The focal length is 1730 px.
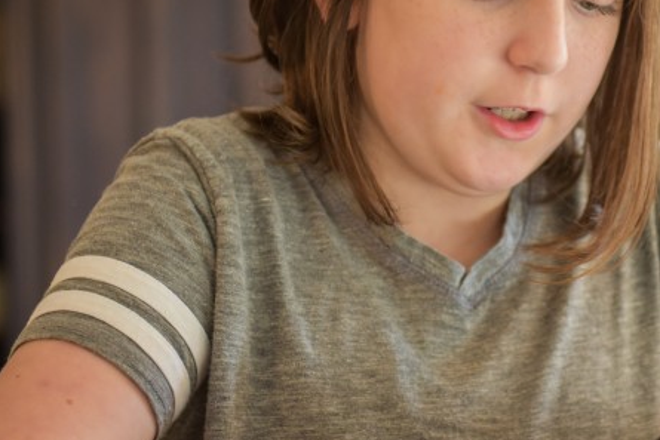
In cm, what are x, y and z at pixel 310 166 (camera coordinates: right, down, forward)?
(-1, -4, 116)

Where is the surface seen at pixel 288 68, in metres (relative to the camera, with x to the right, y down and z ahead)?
(-0.03, -0.11, 1.20)

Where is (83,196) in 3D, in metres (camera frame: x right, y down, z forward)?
(-0.65, -0.06, 4.67)

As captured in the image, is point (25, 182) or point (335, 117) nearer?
point (335, 117)

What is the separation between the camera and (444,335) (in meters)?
1.14

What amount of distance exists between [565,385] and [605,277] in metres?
0.09

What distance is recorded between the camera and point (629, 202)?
1.17 m

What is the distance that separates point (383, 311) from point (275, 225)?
90mm

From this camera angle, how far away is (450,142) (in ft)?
3.50

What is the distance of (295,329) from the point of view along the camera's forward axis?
110cm

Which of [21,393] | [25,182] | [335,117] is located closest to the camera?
[21,393]

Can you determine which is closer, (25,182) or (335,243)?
(335,243)

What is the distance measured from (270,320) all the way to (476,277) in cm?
15

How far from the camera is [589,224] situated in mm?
1195

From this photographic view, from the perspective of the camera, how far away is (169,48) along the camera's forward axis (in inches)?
185

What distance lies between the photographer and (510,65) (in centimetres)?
105

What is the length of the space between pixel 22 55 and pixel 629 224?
3601mm

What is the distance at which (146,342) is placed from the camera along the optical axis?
99 cm

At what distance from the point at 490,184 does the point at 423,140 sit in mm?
51

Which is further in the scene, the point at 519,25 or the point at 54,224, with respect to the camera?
the point at 54,224

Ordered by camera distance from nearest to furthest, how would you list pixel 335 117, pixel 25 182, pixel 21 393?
pixel 21 393 → pixel 335 117 → pixel 25 182

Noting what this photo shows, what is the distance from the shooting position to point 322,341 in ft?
3.64

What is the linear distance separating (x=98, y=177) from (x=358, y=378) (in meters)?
3.62
